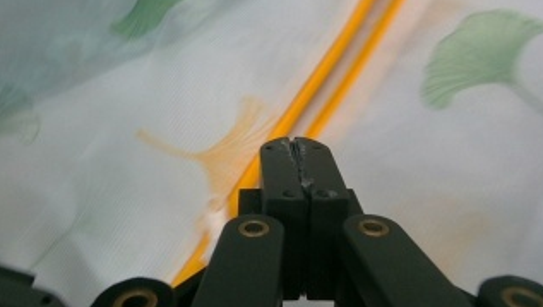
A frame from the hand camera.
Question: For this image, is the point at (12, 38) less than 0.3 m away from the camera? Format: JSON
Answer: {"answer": true}

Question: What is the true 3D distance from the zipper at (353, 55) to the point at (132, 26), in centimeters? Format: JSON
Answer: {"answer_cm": 10.9}

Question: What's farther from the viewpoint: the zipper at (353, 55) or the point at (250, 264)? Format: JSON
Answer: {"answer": "zipper at (353, 55)"}

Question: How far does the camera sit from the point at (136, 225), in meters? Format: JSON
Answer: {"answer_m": 0.143}

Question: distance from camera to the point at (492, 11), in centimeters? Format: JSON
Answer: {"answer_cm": 16.0}

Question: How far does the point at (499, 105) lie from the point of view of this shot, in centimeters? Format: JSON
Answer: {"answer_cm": 13.9}

